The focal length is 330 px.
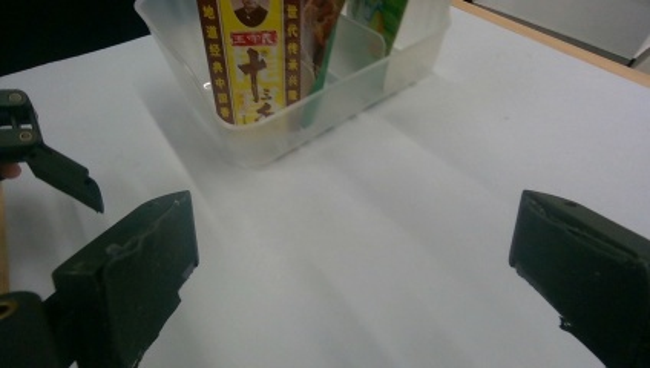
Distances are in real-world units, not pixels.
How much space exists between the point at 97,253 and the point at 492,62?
37.1cm

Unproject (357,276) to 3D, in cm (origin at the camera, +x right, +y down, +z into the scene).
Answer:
(2.1, 5.6, 20.1)

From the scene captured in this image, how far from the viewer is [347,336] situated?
0.592 ft

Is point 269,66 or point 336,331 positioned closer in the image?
point 336,331

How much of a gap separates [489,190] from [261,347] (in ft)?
0.596

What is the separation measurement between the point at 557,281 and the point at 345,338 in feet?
0.424

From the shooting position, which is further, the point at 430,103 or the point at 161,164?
the point at 430,103

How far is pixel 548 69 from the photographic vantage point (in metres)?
0.321

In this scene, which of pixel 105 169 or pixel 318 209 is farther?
pixel 105 169

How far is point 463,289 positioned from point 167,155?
0.241 metres

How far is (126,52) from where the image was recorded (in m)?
0.384

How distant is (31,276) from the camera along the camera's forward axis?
212 mm

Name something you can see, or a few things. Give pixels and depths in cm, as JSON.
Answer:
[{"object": "yellow box", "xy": [247, 59], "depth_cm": 20.9}, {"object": "bin", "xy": [361, 72], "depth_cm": 24.6}]

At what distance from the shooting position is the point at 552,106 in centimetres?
28.7

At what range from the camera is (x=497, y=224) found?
218 mm

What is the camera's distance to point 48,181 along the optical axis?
17.1cm

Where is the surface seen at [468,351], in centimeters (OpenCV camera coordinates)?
(7.5, 8.7, 17.2)

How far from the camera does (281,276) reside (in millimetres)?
204
